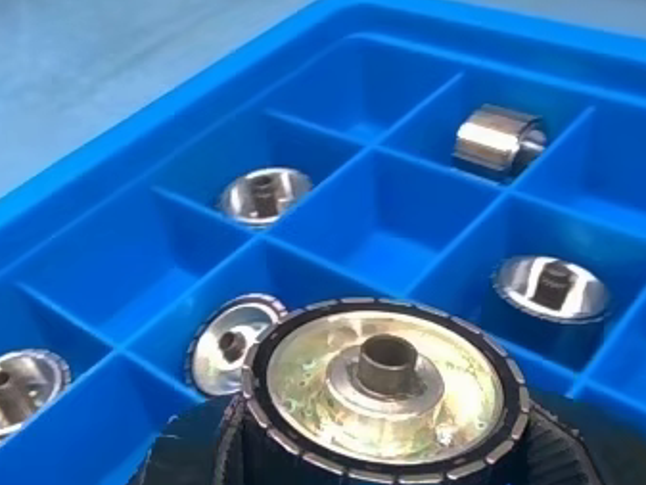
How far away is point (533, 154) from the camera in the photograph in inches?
10.28

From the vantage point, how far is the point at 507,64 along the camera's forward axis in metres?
0.271

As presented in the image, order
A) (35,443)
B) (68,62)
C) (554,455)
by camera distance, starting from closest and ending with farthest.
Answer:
(554,455) → (35,443) → (68,62)

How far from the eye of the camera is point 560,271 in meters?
0.222

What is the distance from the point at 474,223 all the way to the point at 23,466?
0.138 m

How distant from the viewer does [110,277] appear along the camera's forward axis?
236mm

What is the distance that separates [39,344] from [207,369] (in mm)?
56

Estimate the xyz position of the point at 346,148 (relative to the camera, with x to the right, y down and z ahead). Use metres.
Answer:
(0.008, -0.031, 0.264)

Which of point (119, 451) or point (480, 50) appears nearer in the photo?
point (119, 451)

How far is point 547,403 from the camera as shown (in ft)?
0.291

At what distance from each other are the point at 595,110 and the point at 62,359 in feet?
0.596

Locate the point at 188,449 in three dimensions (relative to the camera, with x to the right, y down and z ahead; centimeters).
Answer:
(-1.4, 2.2, 7.9)

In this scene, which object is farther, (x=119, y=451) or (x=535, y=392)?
(x=119, y=451)

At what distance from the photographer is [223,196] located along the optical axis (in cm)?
26.3

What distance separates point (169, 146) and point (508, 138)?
0.363 feet

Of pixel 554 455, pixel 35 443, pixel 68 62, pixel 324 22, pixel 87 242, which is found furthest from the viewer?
pixel 68 62

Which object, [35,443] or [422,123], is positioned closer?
[35,443]

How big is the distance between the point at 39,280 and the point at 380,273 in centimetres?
10.7

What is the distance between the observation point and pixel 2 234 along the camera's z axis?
208 millimetres

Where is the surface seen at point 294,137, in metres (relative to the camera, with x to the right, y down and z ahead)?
(-0.010, -0.037, 0.275)

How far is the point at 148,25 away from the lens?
507 millimetres

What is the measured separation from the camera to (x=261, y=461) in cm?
8.7

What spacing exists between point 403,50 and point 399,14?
1.3 centimetres
